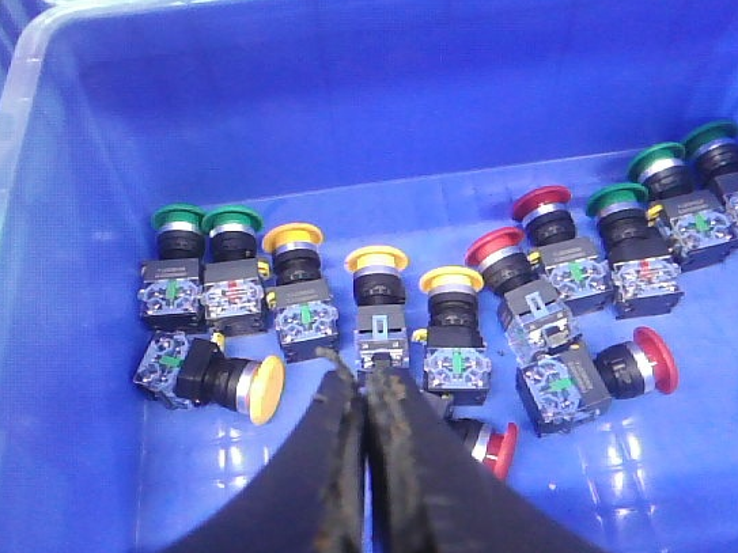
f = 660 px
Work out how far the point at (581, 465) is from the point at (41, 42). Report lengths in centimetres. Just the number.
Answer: 35
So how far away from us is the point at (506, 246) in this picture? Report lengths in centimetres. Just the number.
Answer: 39
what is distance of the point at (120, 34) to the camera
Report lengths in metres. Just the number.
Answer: 0.33
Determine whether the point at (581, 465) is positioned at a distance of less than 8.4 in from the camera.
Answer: No
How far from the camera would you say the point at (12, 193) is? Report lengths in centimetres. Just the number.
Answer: 27
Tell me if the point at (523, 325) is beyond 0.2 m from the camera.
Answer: Yes
